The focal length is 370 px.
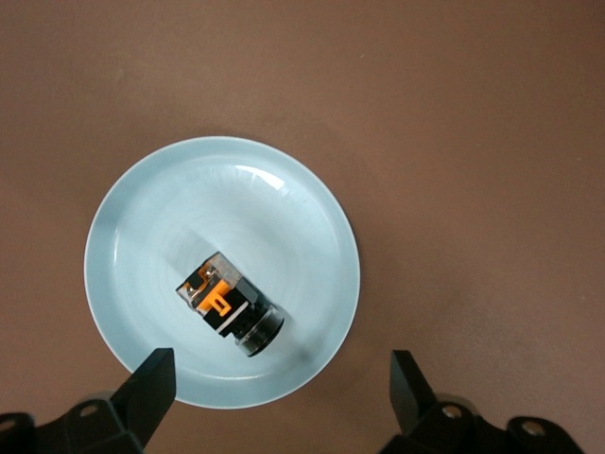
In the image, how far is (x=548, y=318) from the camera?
262 mm

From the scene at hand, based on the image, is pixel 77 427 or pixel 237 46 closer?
pixel 77 427

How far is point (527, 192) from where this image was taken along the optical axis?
25.3 cm

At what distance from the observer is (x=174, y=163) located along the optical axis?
0.809 ft

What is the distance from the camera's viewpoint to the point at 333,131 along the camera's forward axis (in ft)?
0.824

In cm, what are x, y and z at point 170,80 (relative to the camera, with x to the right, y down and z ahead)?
(-9.2, -10.3, 25.0)

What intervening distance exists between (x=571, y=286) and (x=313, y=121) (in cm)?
21.7

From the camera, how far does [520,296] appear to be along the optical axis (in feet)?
0.855

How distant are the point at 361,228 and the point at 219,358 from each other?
14.0cm

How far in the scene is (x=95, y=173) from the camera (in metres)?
0.258

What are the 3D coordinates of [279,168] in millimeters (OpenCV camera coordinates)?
(-17, -41, 244)

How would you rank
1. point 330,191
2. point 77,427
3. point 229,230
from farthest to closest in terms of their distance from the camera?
point 229,230, point 330,191, point 77,427

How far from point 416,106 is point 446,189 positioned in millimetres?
61

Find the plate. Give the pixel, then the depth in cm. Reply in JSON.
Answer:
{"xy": [190, 209], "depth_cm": 25.6}

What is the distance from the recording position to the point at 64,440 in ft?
0.313

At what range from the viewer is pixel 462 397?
27.0cm

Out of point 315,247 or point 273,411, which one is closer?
point 315,247

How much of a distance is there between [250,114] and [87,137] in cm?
11.6

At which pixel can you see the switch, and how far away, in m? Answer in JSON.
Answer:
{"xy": [228, 305], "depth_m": 0.228}
